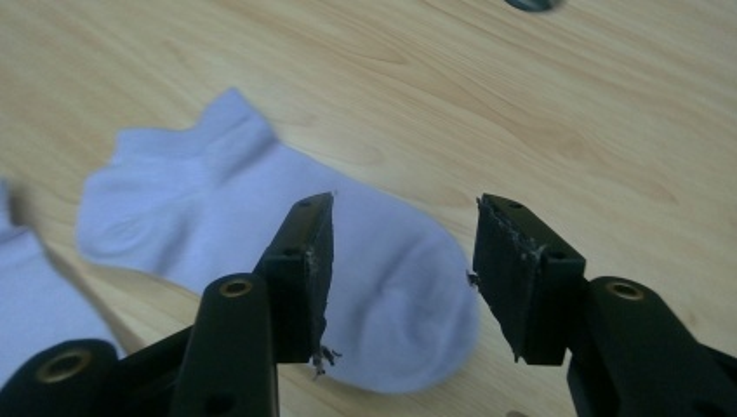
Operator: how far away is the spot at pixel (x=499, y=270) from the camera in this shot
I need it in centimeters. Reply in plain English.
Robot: In this image, the depth of the spot at pixel (x=499, y=270) is roughly 8.9 cm.
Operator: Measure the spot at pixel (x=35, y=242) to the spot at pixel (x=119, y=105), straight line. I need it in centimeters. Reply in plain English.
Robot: The real-world distance between the spot at pixel (x=35, y=242) and the spot at pixel (x=119, y=105) is approximately 7.8 cm.
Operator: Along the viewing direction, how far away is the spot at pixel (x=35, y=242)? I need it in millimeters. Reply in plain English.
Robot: The depth of the spot at pixel (x=35, y=242) is 164 mm.
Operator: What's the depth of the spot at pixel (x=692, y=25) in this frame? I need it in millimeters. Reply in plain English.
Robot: From where the picture was taken, the spot at pixel (x=692, y=25) is about 254 mm away.
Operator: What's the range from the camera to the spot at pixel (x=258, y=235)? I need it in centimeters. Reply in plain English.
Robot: The range from the camera to the spot at pixel (x=258, y=235) is 17.7 cm.
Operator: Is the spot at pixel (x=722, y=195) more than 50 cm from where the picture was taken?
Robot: no
